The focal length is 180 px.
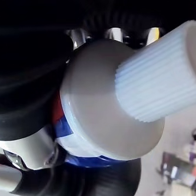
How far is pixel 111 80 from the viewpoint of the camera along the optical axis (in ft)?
0.28

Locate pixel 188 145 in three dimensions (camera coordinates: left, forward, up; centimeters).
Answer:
(-54.4, 99.7, -28.7)

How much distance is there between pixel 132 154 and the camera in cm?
8.4

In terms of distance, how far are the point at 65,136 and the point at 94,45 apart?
0.157 feet

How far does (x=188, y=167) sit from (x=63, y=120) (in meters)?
0.94

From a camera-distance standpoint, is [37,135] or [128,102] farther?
[37,135]

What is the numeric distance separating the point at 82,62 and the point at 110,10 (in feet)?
0.08

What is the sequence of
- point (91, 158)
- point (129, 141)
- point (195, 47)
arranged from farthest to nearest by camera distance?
point (91, 158)
point (129, 141)
point (195, 47)

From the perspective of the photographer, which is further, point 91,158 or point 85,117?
point 91,158

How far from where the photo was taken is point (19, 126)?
9.1 centimetres

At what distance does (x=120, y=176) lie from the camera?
173 mm

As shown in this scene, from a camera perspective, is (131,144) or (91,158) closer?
(131,144)

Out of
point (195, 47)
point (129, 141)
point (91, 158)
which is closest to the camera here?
point (195, 47)

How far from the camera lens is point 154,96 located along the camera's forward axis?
0.241 ft

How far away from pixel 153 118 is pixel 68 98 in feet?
0.13

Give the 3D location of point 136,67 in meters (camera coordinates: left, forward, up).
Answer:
(-0.016, 0.076, 0.013)

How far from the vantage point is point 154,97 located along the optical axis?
0.07 meters

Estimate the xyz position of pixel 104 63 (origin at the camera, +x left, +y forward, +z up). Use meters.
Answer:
(-0.003, 0.084, 0.016)

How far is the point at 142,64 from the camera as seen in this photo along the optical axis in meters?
0.07

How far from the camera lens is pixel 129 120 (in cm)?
8.5

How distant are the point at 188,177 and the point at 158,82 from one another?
3.418ft

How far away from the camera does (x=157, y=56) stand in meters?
0.07

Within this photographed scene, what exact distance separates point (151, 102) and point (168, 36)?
2.7cm
